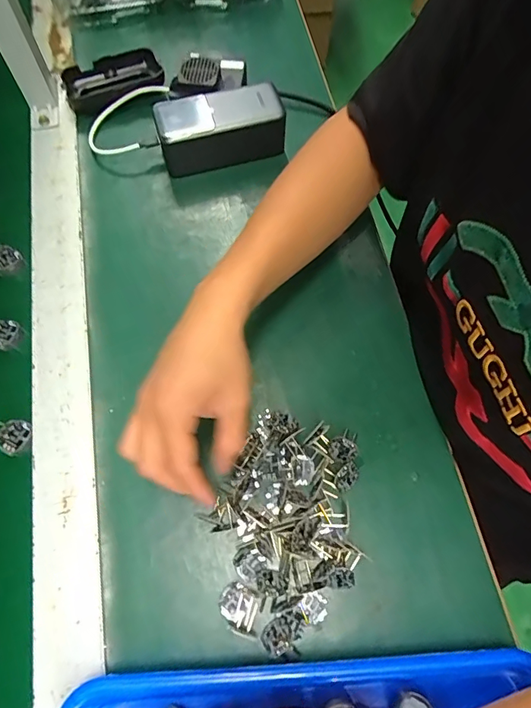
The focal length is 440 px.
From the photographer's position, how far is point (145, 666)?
12.52 inches

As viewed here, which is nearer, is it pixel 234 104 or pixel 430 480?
pixel 430 480

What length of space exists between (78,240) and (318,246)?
23.9cm

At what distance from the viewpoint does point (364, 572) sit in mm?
335

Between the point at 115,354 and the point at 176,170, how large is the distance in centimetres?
20.8

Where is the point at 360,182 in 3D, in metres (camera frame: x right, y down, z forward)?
(0.082, -0.148, 0.380)

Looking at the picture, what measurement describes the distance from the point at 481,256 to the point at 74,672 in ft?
1.287

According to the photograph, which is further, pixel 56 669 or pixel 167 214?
pixel 167 214

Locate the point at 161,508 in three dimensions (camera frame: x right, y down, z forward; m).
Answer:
(-0.083, 0.123, 0.351)

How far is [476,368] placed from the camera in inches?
11.95

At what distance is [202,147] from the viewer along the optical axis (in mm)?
447

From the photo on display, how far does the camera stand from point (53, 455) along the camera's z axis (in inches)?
14.35

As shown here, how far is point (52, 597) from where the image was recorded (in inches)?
12.86

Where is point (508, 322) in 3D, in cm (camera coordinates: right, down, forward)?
(14.1, -1.9, 25.6)

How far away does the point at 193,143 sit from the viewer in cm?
44.1

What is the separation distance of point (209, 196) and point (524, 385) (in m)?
0.357

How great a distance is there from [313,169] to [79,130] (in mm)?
291

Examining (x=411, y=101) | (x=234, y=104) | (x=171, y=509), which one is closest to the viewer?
(x=411, y=101)

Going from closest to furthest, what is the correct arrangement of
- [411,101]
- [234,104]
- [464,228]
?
[464,228], [411,101], [234,104]

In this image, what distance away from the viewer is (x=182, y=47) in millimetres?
568

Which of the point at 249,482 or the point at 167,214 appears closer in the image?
the point at 249,482

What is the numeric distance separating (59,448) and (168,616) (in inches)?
6.24

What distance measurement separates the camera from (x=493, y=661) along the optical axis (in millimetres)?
295
